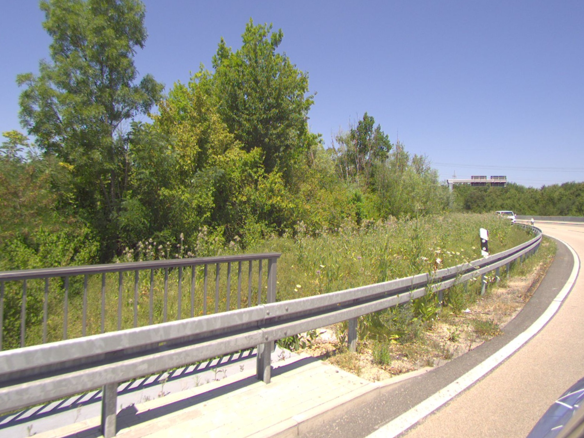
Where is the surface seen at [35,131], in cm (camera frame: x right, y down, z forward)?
(-622, -203, 884)

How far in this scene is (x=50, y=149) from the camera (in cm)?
971

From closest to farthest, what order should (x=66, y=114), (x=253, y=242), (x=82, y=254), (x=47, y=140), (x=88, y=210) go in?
(x=66, y=114) → (x=82, y=254) → (x=47, y=140) → (x=88, y=210) → (x=253, y=242)

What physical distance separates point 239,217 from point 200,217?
122 inches

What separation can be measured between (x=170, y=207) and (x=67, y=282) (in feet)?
11.2

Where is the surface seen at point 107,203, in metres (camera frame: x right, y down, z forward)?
(-5.30, -0.42, 10.70)

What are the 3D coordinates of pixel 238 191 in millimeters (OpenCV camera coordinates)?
(-2239, -1110, 16002)

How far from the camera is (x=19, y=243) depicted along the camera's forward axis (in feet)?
25.6

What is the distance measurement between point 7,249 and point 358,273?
7354mm

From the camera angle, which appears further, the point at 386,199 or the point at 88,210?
the point at 386,199

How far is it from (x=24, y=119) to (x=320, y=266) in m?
7.85

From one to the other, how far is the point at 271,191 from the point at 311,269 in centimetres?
699

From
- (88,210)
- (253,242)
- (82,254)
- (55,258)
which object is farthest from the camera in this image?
(253,242)

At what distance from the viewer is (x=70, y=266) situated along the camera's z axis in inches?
331

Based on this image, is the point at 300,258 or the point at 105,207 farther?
the point at 105,207

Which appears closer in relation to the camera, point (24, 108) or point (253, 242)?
point (24, 108)

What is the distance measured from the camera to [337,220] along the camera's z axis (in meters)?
19.9

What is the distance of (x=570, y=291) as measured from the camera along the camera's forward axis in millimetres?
8768

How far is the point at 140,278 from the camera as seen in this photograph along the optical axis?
9895 mm

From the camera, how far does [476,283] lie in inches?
350

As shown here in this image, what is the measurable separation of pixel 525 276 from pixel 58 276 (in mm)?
11604

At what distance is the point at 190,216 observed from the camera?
1130cm

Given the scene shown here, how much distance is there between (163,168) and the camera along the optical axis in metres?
10.7
